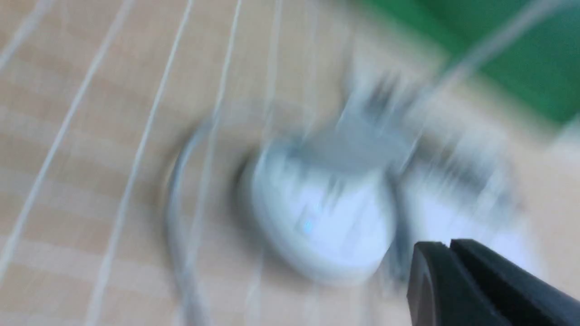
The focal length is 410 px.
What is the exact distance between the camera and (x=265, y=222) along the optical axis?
0.948 ft

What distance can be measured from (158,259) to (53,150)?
0.097m

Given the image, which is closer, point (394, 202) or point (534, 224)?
point (394, 202)

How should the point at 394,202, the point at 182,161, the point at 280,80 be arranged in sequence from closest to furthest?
the point at 182,161
the point at 394,202
the point at 280,80

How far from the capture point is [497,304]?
3.51 inches

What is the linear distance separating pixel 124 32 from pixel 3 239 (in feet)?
0.659

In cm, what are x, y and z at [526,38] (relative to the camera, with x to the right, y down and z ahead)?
(37.3, -20.7, 65.4)

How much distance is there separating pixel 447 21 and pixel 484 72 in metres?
0.149

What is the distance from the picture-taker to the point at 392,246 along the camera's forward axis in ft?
1.232

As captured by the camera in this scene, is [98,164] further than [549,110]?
No

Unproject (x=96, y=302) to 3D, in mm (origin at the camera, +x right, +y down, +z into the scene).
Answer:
(-111, 76, 234)

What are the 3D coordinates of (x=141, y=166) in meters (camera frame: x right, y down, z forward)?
(-0.106, -0.001, 0.291)

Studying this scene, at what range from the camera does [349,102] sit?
493 mm

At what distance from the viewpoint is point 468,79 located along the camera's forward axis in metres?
0.737

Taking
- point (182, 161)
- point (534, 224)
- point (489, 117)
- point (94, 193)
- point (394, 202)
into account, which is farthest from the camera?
point (489, 117)

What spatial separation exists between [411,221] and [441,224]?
0.160 ft

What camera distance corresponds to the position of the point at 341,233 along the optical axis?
32.4cm

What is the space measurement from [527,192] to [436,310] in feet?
2.161

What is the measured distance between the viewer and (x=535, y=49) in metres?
0.671

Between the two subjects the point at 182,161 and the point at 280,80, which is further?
the point at 280,80

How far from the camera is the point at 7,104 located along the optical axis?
26.0 cm

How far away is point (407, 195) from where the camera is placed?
1.352 ft

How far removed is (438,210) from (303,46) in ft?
0.817
